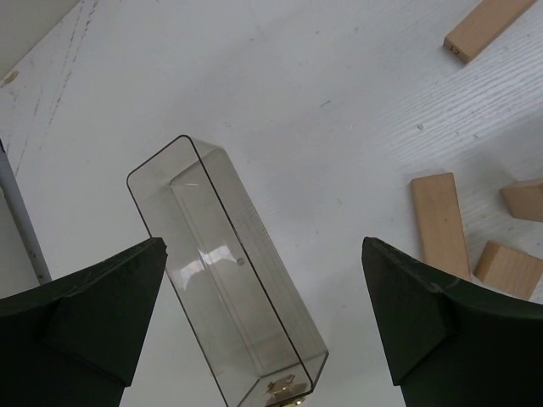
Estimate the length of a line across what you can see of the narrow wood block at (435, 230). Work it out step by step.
True size ≈ 3.0 cm
Endpoints: (419, 233), (461, 226)
Size in the image = √((461 - 419)² + (233 - 226)²) = 43 px
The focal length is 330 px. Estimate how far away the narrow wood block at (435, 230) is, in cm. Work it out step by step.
Depth = focal length · true size / size in the image = 330 · 3.0 / 43 = 23.0 cm
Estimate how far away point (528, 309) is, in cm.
6.6
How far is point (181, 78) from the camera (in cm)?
34.6
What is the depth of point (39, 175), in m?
0.43
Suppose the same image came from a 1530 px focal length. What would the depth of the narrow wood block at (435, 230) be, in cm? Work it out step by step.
Depth = focal length · true size / size in the image = 1530 · 3.0 / 43 = 106.7 cm
